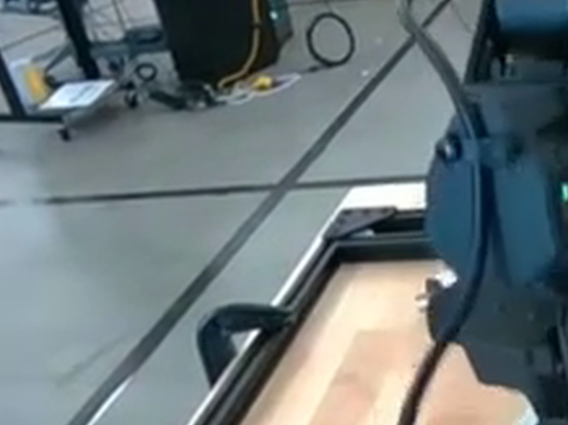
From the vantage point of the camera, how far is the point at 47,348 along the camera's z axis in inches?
109.42

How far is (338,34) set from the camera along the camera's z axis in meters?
5.43

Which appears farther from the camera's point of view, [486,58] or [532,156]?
[486,58]

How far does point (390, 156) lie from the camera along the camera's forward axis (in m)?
3.51

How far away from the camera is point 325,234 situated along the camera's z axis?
0.85 metres

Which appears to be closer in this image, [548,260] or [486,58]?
[548,260]

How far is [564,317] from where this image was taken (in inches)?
13.71

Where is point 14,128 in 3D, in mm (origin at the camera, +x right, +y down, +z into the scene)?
(-1381, -429, 5076)

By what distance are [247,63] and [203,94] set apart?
356mm

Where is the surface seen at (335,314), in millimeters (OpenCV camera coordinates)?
(46, 88, 735)

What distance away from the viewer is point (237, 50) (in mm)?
4971

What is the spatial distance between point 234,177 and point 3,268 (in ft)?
3.05

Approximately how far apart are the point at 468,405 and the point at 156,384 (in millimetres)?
1938

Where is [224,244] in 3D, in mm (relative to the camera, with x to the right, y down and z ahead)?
(-193, 120, 3132)

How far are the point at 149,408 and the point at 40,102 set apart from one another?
2.93 metres

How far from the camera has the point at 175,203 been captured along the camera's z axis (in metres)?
3.60

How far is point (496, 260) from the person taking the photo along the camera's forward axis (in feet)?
1.13

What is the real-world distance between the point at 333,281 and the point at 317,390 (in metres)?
0.17

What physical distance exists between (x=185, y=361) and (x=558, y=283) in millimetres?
2209

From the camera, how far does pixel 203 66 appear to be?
192.94 inches
